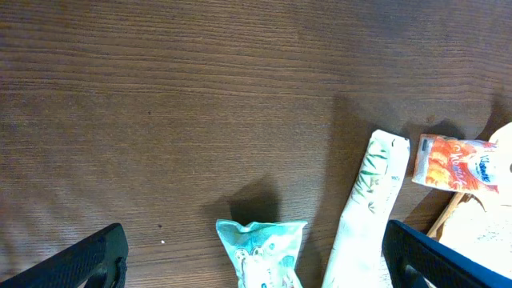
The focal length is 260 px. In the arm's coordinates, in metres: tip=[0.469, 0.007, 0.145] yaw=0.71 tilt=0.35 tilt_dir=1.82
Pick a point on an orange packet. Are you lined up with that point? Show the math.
Orange packet: pixel (458, 167)
Going straight down, the gripper lands at: (229, 156)
Offset right in the picture ≈ 0.223 m
Offset up in the picture ≈ -0.010 m
Picture right, in the arm's axes = (cos(yaw), sin(yaw)) = (cos(0.71), sin(0.71)) = (0.758, 0.652)
Picture up, in the arm's axes = (-sin(yaw), cos(yaw)) = (-0.652, 0.758)
Move = offset right × picture right + offset up × picture up = 0.223 × (0.758, 0.652) + (-0.010) × (-0.652, 0.758) = (0.176, 0.138) m
Goal = tip + move = (0.469, 0.007) + (0.176, 0.138) = (0.645, 0.145) m
Distance to move = √(0.176² + 0.138²) = 0.224 m
Lined up (within 0.02 m)? 0.224 ≥ 0.02, so no
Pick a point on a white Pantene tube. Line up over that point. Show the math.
White Pantene tube: pixel (354, 257)
Going straight down, the gripper lands at: (229, 156)
Offset right in the picture ≈ 0.119 m
Offset up in the picture ≈ -0.096 m
Picture right, in the arm's axes = (cos(yaw), sin(yaw)) = (cos(0.71), sin(0.71)) = (0.758, 0.652)
Picture up, in the arm's axes = (-sin(yaw), cos(yaw)) = (-0.652, 0.758)
Move = offset right × picture right + offset up × picture up = 0.119 × (0.758, 0.652) + (-0.096) × (-0.652, 0.758) = (0.153, 0.005) m
Goal = tip + move = (0.469, 0.007) + (0.153, 0.005) = (0.622, 0.012) m
Distance to move = √(0.153² + 0.005²) = 0.153 m
Already lined up (within 0.02 m)? 0.153 ≥ 0.02, so no
